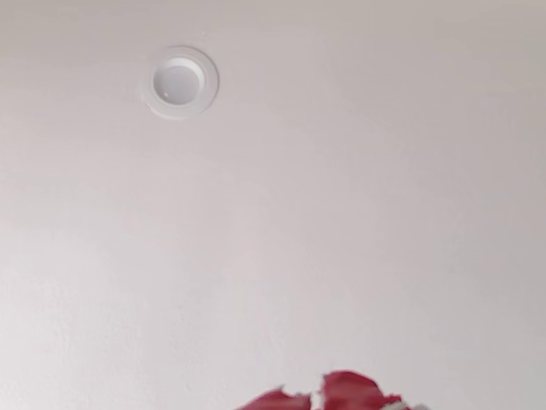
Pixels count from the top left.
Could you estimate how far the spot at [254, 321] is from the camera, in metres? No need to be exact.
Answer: From where the picture was taken, the spot at [254, 321] is about 0.48 metres away.
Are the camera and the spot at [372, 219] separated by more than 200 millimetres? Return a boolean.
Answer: True
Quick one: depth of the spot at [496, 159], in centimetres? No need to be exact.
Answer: In camera coordinates, the spot at [496, 159] has a depth of 51 centimetres.
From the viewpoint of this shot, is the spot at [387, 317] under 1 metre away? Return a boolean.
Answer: True
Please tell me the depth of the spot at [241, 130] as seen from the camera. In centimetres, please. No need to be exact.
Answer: The range from the camera to the spot at [241, 130] is 50 centimetres.
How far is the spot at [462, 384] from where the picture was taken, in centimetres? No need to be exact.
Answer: The estimated depth of the spot at [462, 384] from the camera is 48 centimetres.
